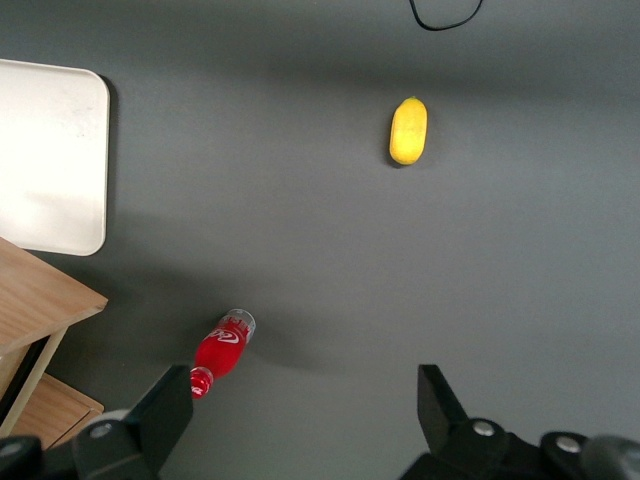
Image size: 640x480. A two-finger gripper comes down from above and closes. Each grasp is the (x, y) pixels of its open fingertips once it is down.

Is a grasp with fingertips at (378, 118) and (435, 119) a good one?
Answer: Yes

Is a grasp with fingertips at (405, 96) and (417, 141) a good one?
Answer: No

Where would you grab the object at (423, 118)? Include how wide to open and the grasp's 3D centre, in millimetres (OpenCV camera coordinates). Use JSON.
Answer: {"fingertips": [[382, 131], [429, 134]], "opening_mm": 65, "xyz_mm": [112, -149, 531]}

